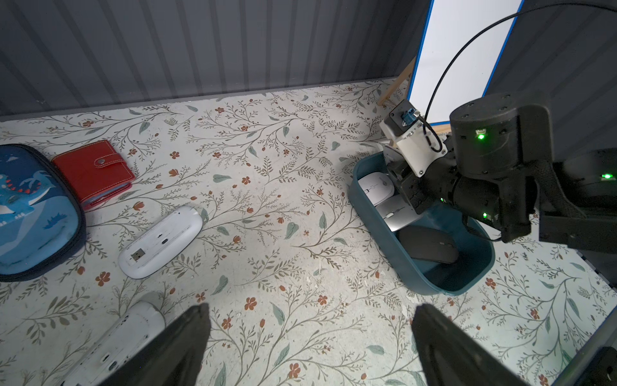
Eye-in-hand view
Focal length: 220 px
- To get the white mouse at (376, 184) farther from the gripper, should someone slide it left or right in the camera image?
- right
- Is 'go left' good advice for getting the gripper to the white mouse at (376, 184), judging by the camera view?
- no
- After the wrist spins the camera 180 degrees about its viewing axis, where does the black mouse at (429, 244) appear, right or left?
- left
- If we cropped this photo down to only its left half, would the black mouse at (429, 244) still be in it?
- no
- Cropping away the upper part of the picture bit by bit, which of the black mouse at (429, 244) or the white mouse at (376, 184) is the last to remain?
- the black mouse
